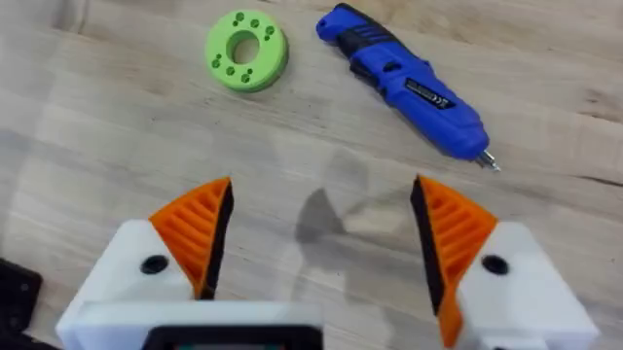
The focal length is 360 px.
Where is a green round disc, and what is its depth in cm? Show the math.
Position in the image: (243, 24)
Edges: (217, 22), (275, 79)
Span in pixels = sqrt((275 - 217)^2 + (79 - 22)^2) = 81 px
Real span: about 9.2 cm
Distance from the camera = focal length * real span / span in pixels = 360 * 9.2 / 81 = 40.9 cm
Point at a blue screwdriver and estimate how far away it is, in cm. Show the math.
Position in the image: (390, 68)
Edges: (397, 108), (433, 69)
Span in pixels = sqrt((433 - 397)^2 + (108 - 69)^2) = 53 px
Real span: about 4.9 cm
Distance from the camera = focal length * real span / span in pixels = 360 * 4.9 / 53 = 33.3 cm
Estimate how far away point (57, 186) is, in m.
0.430
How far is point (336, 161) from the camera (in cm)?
37.9
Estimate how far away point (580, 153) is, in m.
0.342
